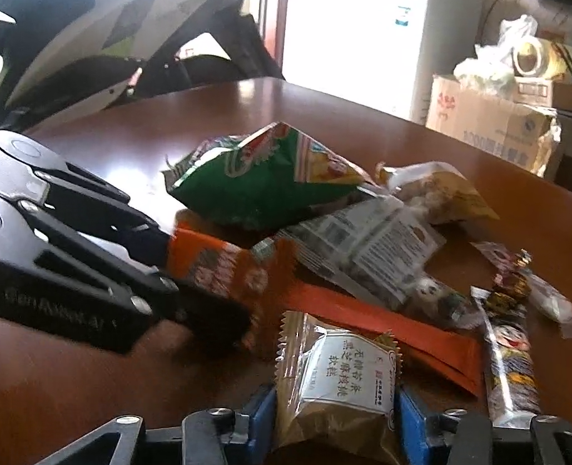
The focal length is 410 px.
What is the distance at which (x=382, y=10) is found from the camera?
5.379 feet

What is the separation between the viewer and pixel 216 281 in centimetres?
18.5

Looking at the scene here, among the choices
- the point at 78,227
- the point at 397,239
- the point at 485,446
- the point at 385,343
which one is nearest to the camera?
the point at 485,446

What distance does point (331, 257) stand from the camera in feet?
0.732

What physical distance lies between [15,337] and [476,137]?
1473 mm

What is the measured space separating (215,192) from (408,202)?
13.2 cm

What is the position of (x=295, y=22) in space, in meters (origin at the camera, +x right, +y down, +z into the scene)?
(0.018, -1.145, 2.055)

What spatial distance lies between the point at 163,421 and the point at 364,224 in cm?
14.7

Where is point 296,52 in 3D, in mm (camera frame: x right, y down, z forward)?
(30, -991, 2134)

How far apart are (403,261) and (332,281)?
1.63 inches

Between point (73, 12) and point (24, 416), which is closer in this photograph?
point (24, 416)

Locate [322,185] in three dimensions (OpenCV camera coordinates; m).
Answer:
(0.021, -0.028, 0.242)

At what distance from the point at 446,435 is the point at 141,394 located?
0.446 feet

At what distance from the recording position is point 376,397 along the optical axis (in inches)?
4.34

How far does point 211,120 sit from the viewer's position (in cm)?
50.0

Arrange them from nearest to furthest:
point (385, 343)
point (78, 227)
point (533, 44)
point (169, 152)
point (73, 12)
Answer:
point (385, 343) → point (78, 227) → point (169, 152) → point (73, 12) → point (533, 44)

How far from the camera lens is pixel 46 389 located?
166mm

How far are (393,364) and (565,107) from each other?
138.2 centimetres

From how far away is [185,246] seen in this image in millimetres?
188

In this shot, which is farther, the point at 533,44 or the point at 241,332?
the point at 533,44

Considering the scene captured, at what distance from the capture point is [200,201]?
0.764 feet

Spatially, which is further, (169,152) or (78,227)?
(169,152)

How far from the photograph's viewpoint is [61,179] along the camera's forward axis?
0.173 metres
